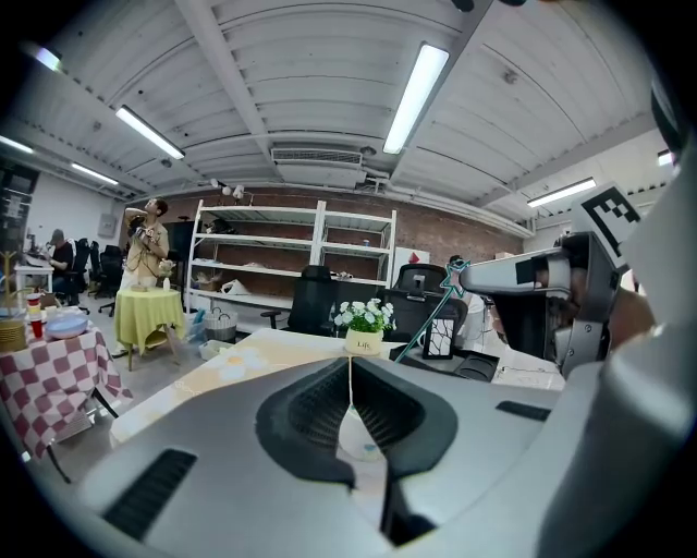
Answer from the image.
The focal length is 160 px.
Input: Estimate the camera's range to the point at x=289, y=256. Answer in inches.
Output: The point at x=289, y=256 is at a depth of 100.6 inches.
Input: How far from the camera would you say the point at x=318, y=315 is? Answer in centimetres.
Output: The point at x=318, y=315 sits 159.3 centimetres from the camera.
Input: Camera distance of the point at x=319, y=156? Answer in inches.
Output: The point at x=319, y=156 appears at a camera distance of 76.3 inches.
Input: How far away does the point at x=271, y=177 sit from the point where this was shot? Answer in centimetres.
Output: The distance from the camera to the point at x=271, y=177 is 251.9 centimetres.
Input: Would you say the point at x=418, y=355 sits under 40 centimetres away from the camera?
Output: no
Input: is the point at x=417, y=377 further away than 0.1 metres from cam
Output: no
